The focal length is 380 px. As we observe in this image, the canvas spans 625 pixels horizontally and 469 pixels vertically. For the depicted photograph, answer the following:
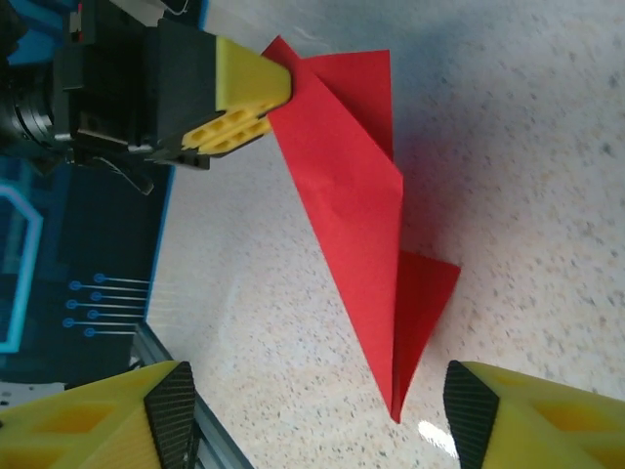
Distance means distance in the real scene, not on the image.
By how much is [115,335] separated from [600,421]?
2.865ft

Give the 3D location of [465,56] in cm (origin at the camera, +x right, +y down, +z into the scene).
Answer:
(9.6, -11.5, 23.9)

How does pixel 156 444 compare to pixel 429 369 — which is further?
pixel 429 369

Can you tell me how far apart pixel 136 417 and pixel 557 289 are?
0.599 feet

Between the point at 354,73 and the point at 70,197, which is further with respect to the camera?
the point at 70,197

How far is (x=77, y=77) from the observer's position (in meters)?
0.169

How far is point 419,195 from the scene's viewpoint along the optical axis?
0.825 feet

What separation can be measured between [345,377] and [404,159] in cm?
16.3

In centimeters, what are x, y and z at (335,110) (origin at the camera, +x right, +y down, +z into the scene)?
(1.0, -6.2, 18.5)

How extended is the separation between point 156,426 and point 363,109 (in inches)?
6.32

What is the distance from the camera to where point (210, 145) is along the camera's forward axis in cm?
21.1

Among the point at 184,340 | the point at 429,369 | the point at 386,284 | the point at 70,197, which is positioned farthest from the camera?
the point at 70,197

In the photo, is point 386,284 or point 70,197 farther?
point 70,197

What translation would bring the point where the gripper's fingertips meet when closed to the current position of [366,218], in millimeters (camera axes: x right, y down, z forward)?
(23, -44, 86)

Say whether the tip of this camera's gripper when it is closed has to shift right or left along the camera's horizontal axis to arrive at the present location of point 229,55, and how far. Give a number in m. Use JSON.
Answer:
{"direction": "left", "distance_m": 0.040}

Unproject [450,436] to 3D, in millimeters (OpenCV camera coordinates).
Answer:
(75, 108, 208)

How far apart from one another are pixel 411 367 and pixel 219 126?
0.539 ft

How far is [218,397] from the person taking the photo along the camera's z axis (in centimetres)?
44.2

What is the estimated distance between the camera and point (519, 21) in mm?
213

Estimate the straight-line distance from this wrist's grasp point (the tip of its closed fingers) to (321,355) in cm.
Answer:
22.1

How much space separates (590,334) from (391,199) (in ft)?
0.341

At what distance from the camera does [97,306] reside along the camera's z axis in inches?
30.04

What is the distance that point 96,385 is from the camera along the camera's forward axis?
7.5cm

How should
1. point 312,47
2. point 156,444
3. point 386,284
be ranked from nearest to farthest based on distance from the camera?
point 156,444, point 386,284, point 312,47

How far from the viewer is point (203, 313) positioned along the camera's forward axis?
0.518 m

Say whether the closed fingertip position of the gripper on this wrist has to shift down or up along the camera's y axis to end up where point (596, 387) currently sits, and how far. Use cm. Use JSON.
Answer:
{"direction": "down", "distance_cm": 2.8}

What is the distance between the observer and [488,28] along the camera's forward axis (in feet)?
0.748
